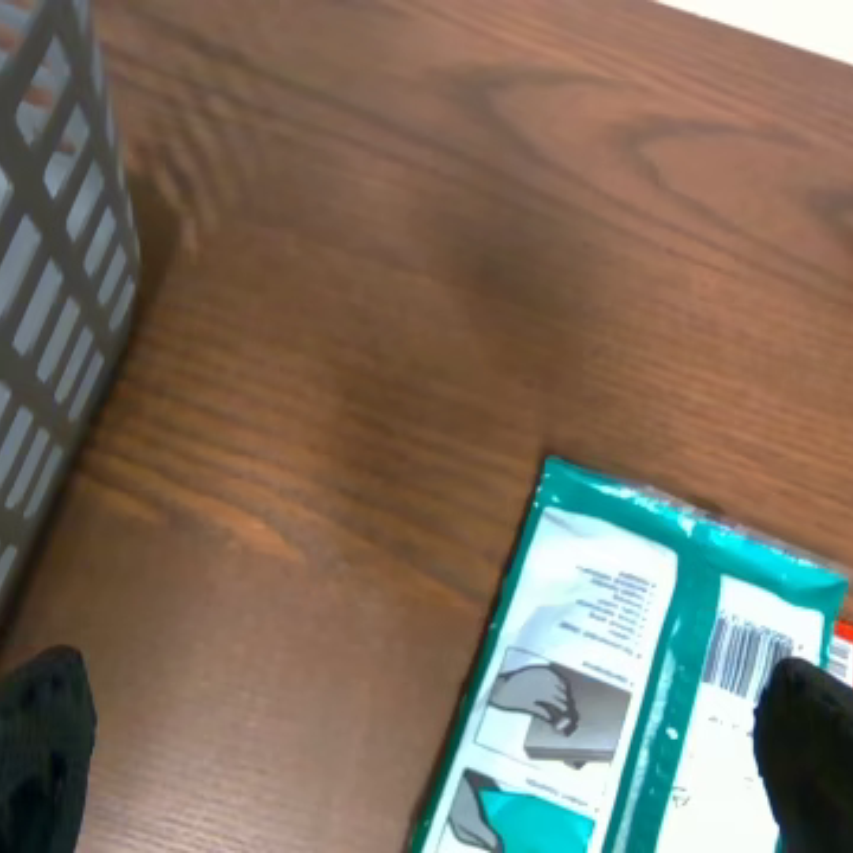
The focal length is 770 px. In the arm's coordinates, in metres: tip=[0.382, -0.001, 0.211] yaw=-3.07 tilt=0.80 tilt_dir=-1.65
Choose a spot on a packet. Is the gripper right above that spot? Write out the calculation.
Packet: pixel (655, 607)
Spot straight below the gripper: (348, 695)
Error right in the picture ~ 0.121 m
Error up in the picture ~ 0.034 m
Picture right, in the arm's axes = (cos(yaw), sin(yaw)) = (cos(-3.07), sin(-3.07)) = (-0.997, -0.072)
Picture up, in the arm's axes = (-sin(yaw), cos(yaw)) = (0.072, -0.997)
Move = error right * picture right + error up * picture up = 0.121 * (-0.997, -0.072) + 0.034 * (0.072, -0.997) = (-0.118, -0.043) m
Target = tip + move = (0.382, -0.001) + (-0.118, -0.043) = (0.264, -0.044) m
Length of the move = sqrt((-0.118)**2 + (-0.043)**2) = 0.126 m
Lined up (within 0.02 m)? 0.126 >= 0.02, so no
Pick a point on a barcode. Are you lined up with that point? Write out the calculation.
Barcode: pixel (749, 648)
Spot straight below the gripper: (348, 695)
Error right in the picture ~ 0.160 m
Error up in the picture ~ 0.019 m
Picture right, in the arm's axes = (cos(yaw), sin(yaw)) = (cos(-3.07), sin(-3.07)) = (-0.997, -0.072)
Picture up, in the arm's axes = (-sin(yaw), cos(yaw)) = (0.072, -0.997)
Move = error right * picture right + error up * picture up = 0.160 * (-0.997, -0.072) + 0.019 * (0.072, -0.997) = (-0.158, -0.030) m
Target = tip + move = (0.382, -0.001) + (-0.158, -0.030) = (0.224, -0.031) m
Length of the move = sqrt((-0.158)**2 + (-0.030)**2) = 0.161 m
Lined up (within 0.02 m)? 0.161 >= 0.02, so no
